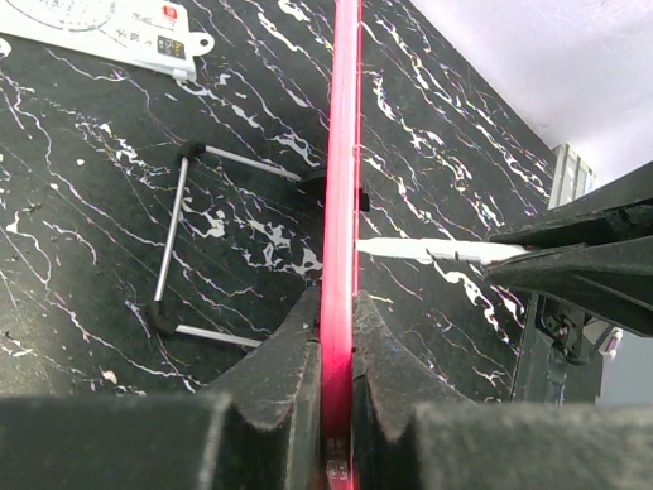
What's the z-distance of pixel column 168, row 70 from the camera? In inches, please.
17.8 in
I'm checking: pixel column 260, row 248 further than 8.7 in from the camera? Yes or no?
yes
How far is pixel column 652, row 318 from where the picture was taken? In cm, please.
22.9 cm
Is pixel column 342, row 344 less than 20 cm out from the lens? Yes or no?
yes
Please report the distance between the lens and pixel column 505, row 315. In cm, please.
57.5 cm
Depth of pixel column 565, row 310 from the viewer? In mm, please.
620 mm
